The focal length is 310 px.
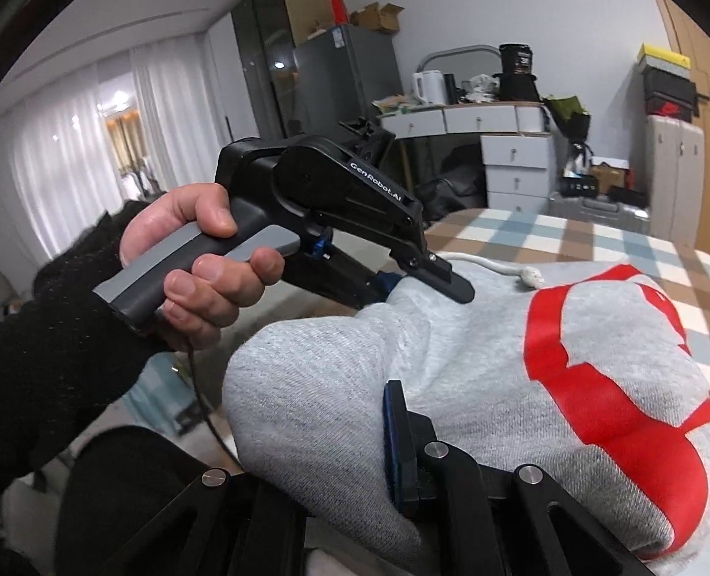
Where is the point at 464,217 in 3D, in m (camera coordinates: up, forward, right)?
(0.152, 0.608, 0.229)

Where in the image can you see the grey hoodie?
[460, 364]

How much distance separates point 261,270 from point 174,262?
47 mm

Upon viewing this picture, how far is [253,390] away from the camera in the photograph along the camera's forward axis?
0.081 meters

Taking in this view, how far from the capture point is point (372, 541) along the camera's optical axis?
5.7cm

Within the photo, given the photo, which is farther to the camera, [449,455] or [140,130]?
[140,130]

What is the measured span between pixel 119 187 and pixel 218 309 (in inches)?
129.31

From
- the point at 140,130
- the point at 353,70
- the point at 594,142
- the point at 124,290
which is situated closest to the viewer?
the point at 124,290

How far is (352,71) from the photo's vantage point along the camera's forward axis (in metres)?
1.533

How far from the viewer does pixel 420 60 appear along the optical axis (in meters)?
1.585

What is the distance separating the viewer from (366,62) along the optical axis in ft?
5.052

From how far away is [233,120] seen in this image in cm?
256.0

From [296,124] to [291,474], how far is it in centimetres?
253.1

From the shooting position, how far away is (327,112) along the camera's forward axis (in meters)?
1.845

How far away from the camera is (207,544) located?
0.040 metres

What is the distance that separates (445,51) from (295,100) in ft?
3.791

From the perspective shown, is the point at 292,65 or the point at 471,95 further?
the point at 292,65

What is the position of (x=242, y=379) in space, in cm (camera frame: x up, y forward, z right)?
(-2.6, 8.3, -3.3)
